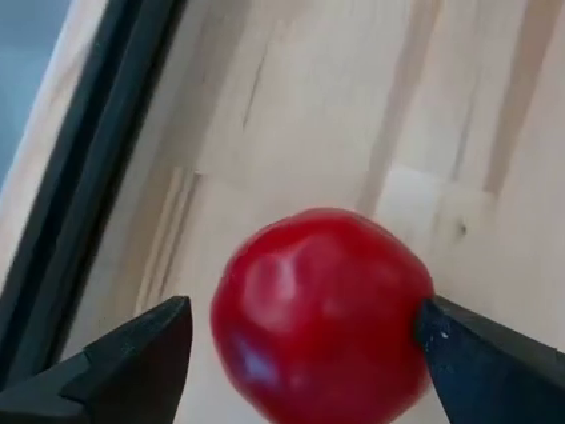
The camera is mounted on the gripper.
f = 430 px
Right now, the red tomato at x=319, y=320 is 0.005 meters from the gripper tips.
